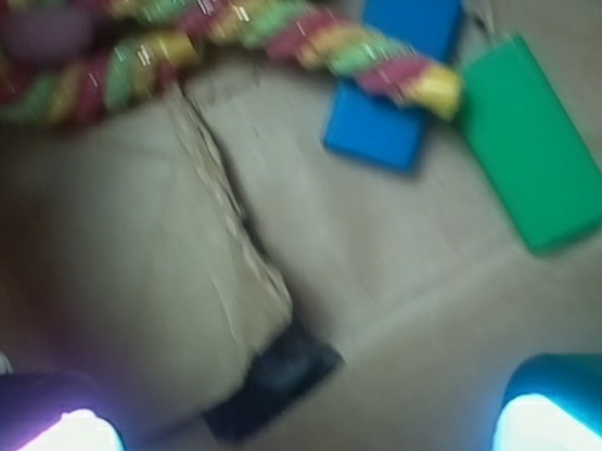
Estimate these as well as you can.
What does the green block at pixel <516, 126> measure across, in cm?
Around 3.0 cm across.
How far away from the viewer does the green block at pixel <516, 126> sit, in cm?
Looks like 16.5 cm.
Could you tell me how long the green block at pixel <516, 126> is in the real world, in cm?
It's 6.5 cm long.
